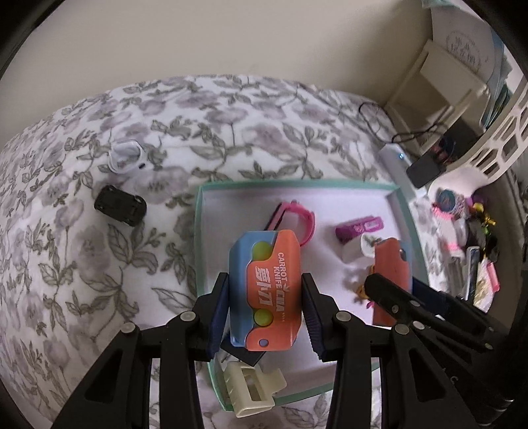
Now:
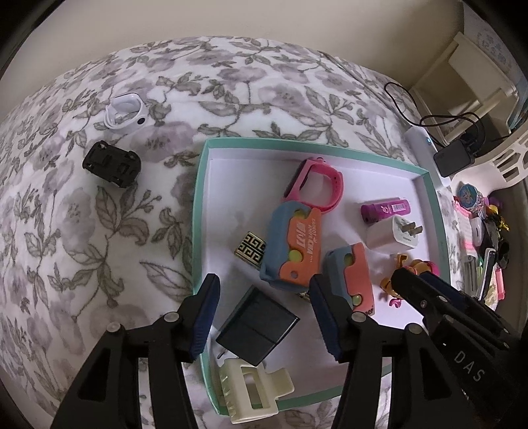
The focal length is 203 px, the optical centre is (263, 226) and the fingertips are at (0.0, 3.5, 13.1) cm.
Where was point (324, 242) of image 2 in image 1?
[303, 266]
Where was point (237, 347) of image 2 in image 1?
[237, 351]
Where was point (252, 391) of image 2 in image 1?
[253, 389]
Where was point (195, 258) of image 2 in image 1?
[198, 283]
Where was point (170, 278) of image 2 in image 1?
[178, 300]
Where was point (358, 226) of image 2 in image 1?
[334, 245]
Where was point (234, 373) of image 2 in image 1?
[235, 372]
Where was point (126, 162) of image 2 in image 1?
[134, 205]
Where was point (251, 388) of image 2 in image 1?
[251, 387]
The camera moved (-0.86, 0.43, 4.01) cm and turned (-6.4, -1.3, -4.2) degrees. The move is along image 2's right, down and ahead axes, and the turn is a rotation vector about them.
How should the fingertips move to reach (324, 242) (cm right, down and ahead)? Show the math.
Match in image 1: (303, 266)
Lens distortion: small
With the camera's turn undone = (303, 266) rotated by (6.4, 1.3, 4.2) degrees = (305, 246)
Parallax in x = 305 − 324 = -19 px
Pixels from centre = 305 − 263 = 42 px
Depth = (focal length × move right − pixels from centre × move ahead) / parallax = (203 × (-0.86) − 42 × 4.01) / (-19) = (-174.58 − 168.42) / (-19) = -343 / (-19) = 18.1 cm
Right of the camera ≈ 5.6 cm
Down from the camera ≈ 1.5 cm
From the fingertips = (right, down, depth) − fingertips = (5.6, 1.5, 18.1) − (0.0, 3.5, 13.1) = (5.6, -2.0, 5.0) cm
Is that point where the fingertips would close? no
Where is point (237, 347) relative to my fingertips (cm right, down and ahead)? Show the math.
Match in image 1: (237, 351)
Lens distortion: too large to triangulate
Estimated depth ≈ 12.5 cm
Right of the camera ≈ -1.8 cm
Down from the camera ≈ 8.6 cm
From the fingertips = (right, down, depth) − fingertips = (-1.8, 8.6, 12.5) − (0.0, 3.5, 13.1) = (-1.8, 5.1, -0.6) cm
Is that point where the fingertips would close? no
